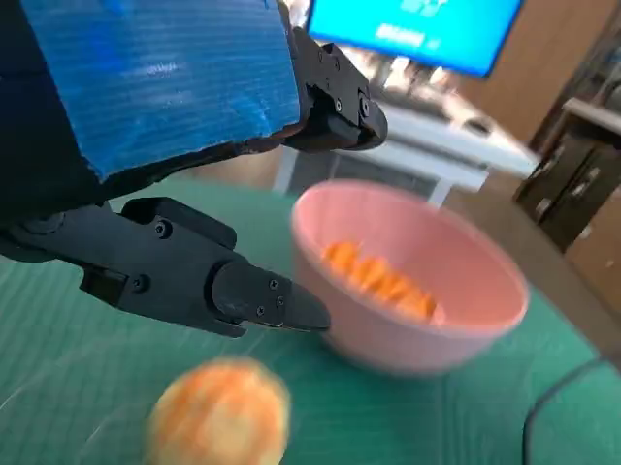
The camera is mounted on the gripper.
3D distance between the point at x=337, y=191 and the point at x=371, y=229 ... 54mm.
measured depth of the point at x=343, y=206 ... 360mm.
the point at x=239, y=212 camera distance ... 447mm.
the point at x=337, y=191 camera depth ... 353mm.
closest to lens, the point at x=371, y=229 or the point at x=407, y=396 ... The point at x=407, y=396.
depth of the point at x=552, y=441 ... 303mm.
